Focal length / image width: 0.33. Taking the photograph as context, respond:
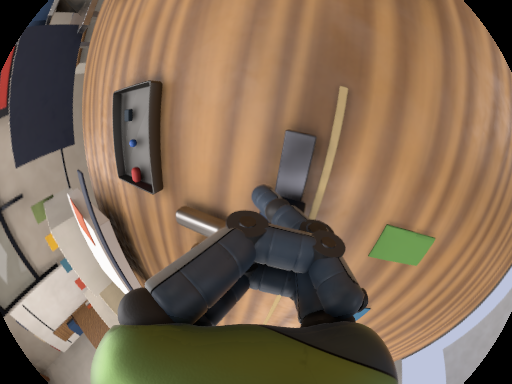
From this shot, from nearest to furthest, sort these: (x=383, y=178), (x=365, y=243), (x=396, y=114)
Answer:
(x=396, y=114), (x=383, y=178), (x=365, y=243)

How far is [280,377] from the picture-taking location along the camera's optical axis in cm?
1.6

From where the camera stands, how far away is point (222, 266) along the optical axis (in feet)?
0.158

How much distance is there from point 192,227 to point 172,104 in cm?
15.9

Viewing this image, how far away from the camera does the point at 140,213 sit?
0.295m

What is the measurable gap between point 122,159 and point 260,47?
0.291m

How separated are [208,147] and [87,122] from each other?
0.455m

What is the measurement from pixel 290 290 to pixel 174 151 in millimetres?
206

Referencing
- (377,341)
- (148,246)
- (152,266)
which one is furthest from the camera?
(152,266)

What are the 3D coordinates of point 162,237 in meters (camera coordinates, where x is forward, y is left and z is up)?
(0.294, 0.185, -0.090)

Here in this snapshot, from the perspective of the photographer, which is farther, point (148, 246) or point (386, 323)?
point (148, 246)

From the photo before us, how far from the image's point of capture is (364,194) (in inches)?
5.67

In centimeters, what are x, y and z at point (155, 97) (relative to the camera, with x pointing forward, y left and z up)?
(16.6, 12.7, 11.9)

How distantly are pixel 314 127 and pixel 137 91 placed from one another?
25.5 cm

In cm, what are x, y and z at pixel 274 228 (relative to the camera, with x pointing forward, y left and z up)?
(6.6, -0.7, -1.5)

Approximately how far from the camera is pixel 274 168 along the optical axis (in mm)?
167

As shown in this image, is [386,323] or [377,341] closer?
[377,341]

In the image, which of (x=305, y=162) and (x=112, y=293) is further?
(x=112, y=293)

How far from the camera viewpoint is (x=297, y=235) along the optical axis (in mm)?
64

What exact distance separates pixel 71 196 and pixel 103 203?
0.410ft

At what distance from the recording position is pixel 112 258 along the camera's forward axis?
212 mm

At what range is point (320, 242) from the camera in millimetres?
62

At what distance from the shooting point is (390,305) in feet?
0.591
